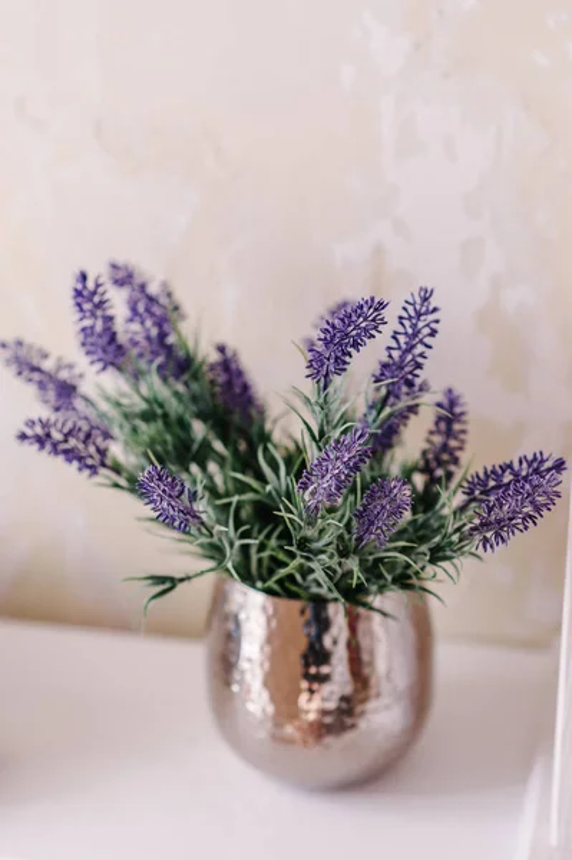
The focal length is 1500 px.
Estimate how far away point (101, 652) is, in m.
0.948
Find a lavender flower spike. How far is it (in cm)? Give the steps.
Pixel: (406, 364)
Edges: (384, 449), (425, 287)
Size in pixels = √((425 − 384)² + (449 − 287)²) = 167 px
Real size ≈ 8.2 cm
Distance from the camera = focal length × real size ÷ size in pixels = 1500 × 8.2 ÷ 167 = 73.7 cm
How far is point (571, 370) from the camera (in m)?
0.879
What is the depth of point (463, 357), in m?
0.889
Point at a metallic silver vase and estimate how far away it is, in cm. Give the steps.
Pixel: (318, 684)
Edges: (210, 664), (427, 701)
Size in pixels = √((427 − 210)² + (701 − 664)²) = 220 px
Real size ≈ 11.4 cm
Distance from the camera = focal length × real size ÷ size in pixels = 1500 × 11.4 ÷ 220 = 77.7 cm
